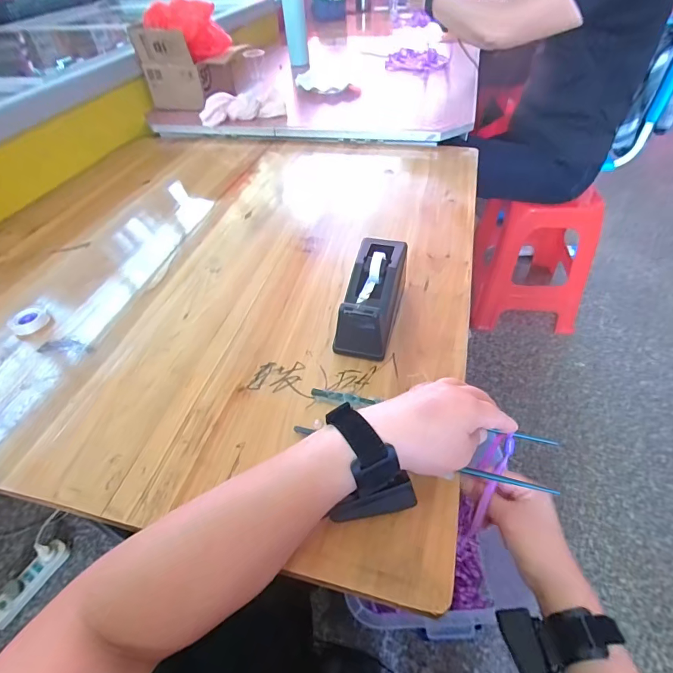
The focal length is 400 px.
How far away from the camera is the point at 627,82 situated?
947mm

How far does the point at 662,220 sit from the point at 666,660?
1.851 meters

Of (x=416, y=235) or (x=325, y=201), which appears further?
(x=325, y=201)

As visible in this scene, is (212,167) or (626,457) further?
(626,457)

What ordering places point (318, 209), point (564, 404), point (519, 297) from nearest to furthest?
point (318, 209) < point (564, 404) < point (519, 297)

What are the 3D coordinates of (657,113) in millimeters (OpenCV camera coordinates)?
(1048, -729, 1312)

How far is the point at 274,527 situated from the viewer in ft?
0.898

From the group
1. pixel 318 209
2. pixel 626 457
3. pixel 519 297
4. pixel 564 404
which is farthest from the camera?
pixel 519 297

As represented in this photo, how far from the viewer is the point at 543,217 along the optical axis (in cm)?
120.7

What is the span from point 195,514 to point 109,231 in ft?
1.964

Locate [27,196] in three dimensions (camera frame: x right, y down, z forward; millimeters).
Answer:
(-655, -297, 849)

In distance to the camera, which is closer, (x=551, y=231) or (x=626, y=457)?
(x=626, y=457)

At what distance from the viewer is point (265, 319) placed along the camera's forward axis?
51.4 cm

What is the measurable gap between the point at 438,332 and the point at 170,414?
31.7 centimetres

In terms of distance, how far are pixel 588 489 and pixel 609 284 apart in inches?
34.75

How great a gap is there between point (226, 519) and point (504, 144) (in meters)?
1.245

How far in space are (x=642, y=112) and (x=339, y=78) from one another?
3.381 ft

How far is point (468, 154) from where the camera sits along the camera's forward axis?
2.793 ft

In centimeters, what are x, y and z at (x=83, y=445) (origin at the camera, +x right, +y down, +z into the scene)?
(-25.2, 10.9, 40.0)

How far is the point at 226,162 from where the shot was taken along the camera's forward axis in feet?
2.953

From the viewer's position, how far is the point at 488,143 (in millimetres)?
1189

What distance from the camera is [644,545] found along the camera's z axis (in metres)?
0.943

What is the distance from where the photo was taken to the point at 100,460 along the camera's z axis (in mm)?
387
